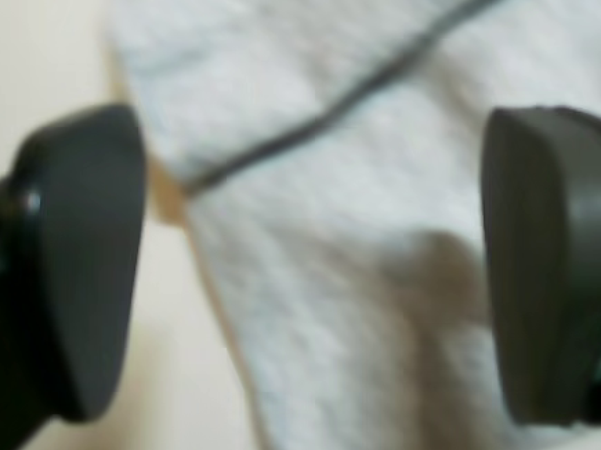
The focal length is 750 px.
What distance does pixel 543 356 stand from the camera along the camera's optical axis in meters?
0.086

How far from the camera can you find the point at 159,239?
214 mm

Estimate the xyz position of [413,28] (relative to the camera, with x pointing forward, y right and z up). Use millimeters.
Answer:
(161, 25, 43)

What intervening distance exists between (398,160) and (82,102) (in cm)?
10.7

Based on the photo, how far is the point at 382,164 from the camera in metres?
0.173

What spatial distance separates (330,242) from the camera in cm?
18.3

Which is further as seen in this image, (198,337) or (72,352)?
(198,337)

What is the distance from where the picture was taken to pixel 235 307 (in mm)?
199

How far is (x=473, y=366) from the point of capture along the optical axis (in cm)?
16.2

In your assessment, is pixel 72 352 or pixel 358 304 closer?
pixel 72 352

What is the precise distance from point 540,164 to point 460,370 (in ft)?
0.291

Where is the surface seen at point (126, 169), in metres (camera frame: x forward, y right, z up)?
(0.113, -0.026, 0.008)

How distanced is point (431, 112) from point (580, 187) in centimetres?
8.8

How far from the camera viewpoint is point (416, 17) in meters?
0.160

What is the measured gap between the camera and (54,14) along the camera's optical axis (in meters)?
0.235

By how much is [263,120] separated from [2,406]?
0.112 meters

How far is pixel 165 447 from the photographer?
21.0cm

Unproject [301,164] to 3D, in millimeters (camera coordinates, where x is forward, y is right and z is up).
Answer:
(188, 1, 15)

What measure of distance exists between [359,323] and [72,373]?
9.5cm

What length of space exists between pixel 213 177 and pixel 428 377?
0.075 m
